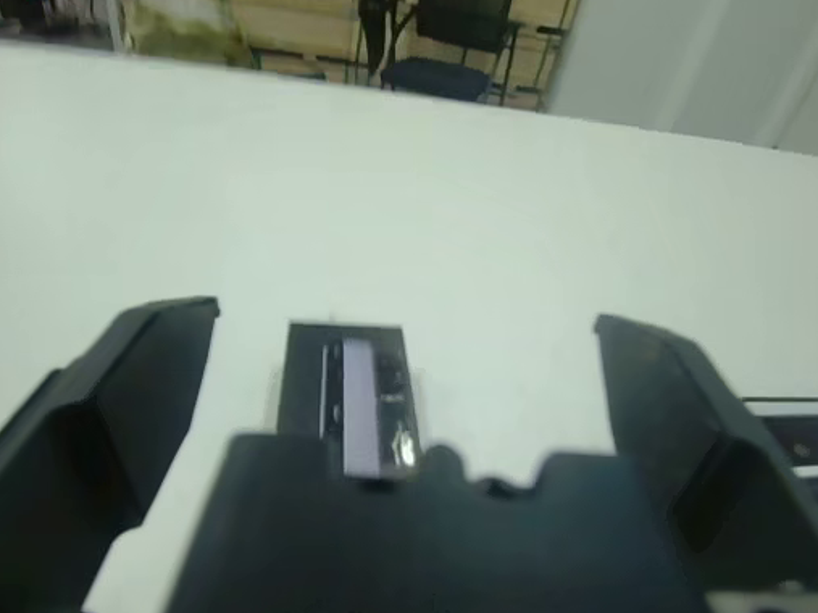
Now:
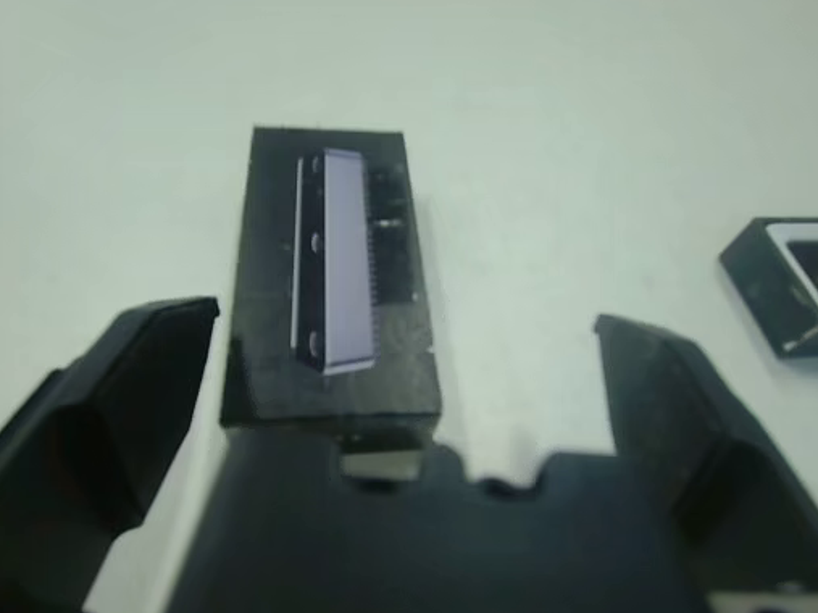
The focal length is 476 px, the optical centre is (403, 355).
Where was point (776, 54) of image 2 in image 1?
[684, 261]
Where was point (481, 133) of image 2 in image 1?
[458, 323]
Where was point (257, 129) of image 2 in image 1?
[292, 324]
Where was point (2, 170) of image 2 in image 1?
[80, 345]
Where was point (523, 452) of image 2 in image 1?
hidden
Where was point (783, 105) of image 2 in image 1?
[691, 302]
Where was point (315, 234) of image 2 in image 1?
[336, 407]
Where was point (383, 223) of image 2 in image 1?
[388, 397]
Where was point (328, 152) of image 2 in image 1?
[346, 344]
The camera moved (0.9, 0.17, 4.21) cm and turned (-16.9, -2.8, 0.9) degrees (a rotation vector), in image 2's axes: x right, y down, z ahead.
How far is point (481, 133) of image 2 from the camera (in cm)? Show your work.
Match in image 1: (458, 323)
Lens distortion: small
With the camera's turn undone = (458, 323) rotated by (16.9, 2.8, -0.9) degrees = (485, 173)
Shift in y = 173 - 133 = 40 px
Pixels from centre = 173 - 355 = -182 px
Depth = (focal length · move down - pixels from centre · move ahead) / shift = (476 · 0.17 - (-182) · 4.21) / 40 = (80.92 - (-766.22)) / 40 = 847.14 / 40 = 21.2 cm
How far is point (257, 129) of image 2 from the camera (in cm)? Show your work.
Match in image 1: (292, 324)
Lens distortion: small
With the camera's turn undone = (292, 324) rotated by (16.9, 2.8, -0.9) degrees = (308, 179)
Shift in x = 308 - 257 = 51 px
Pixels from centre = 308 - 403 = -95 px
Depth = (focal length · move right - pixels from centre · move ahead) / shift = (476 · 0.9 - (-95) · 4.21) / 51 = (428.4 - (-399.95)) / 51 = 828.35 / 51 = 16.2 cm
